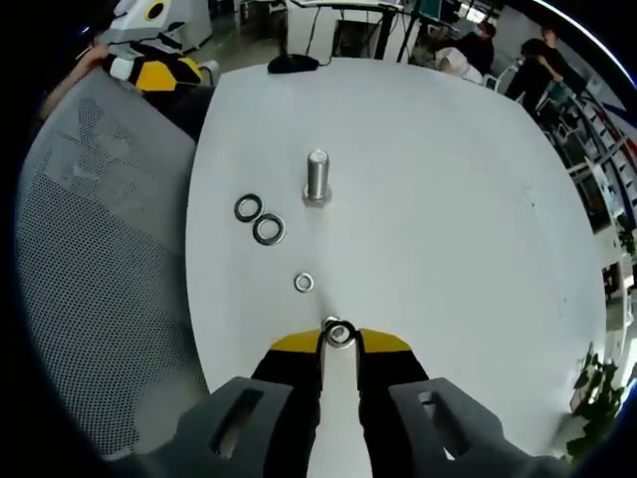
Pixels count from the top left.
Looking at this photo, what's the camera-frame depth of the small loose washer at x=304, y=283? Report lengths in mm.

204 mm

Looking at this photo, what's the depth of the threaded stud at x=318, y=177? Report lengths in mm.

191 mm

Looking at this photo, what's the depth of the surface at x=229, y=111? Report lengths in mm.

290 mm

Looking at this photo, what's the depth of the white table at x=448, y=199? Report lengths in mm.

256 mm

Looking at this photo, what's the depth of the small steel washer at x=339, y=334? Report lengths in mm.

128 mm

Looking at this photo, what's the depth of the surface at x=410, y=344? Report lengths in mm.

189 mm

